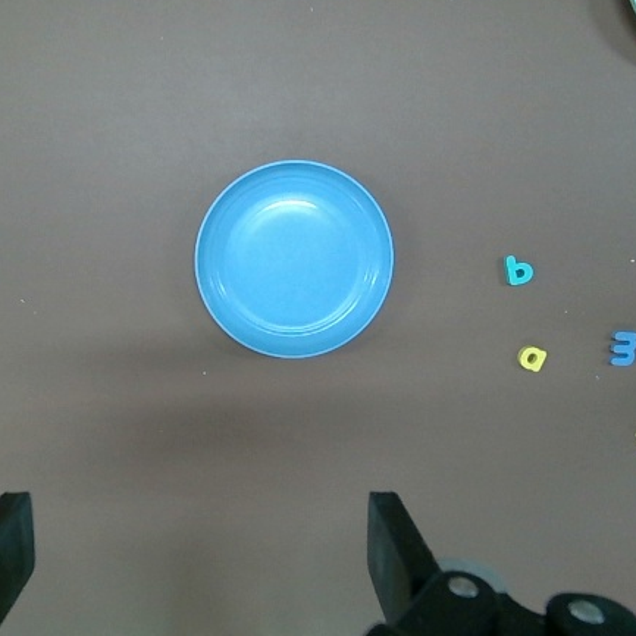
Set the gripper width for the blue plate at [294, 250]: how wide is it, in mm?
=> roughly 196 millimeters
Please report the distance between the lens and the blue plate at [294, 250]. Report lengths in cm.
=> roughly 58.0 centimeters
